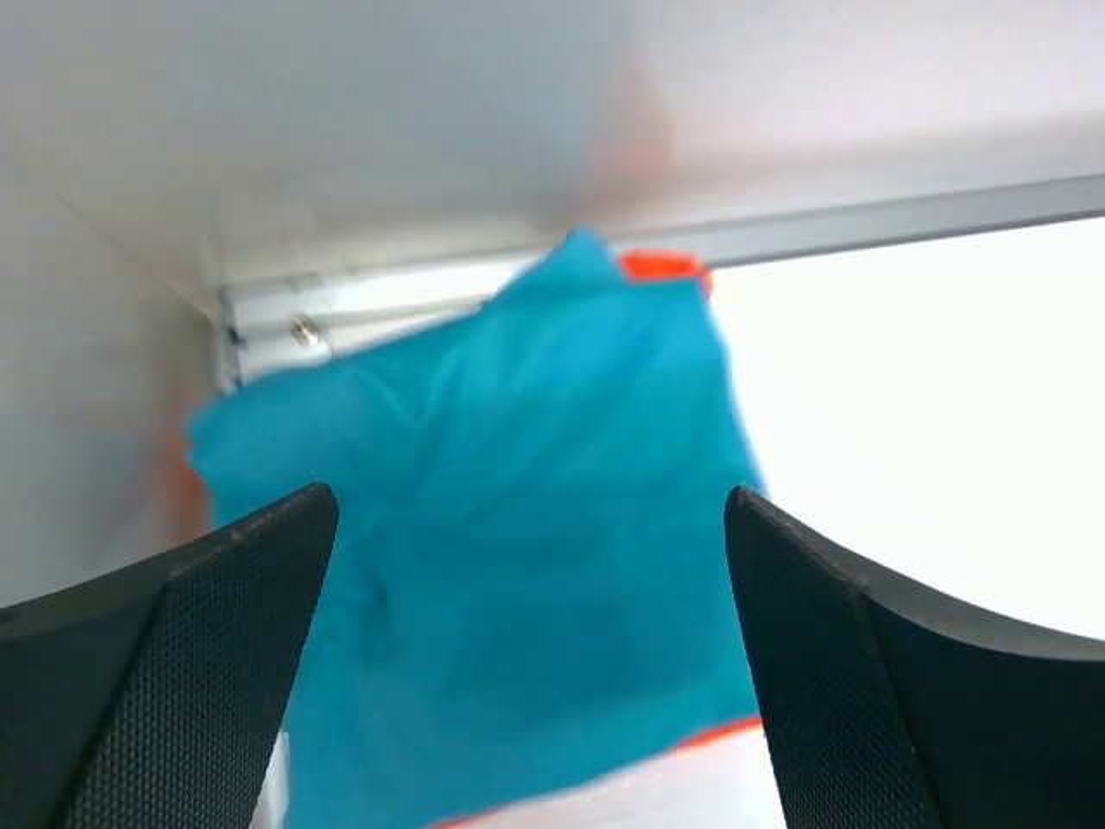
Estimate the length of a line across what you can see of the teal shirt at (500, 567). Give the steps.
Physical size ≈ 18.1 cm
Endpoints: (438, 324), (558, 790)
Size in the image = sqrt((558 - 438)^2 + (790 - 324)^2) = 481 px
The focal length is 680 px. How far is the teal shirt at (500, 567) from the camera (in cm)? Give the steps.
Depth = focal length * physical size / size in the image = 680 * 18.1 / 481 = 25.6 cm
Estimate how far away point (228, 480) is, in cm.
24.2
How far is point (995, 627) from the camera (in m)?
0.075
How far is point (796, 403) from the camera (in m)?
0.347
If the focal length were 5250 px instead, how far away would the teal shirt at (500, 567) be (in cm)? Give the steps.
Depth = focal length * physical size / size in the image = 5250 * 18.1 / 481 = 197.6 cm
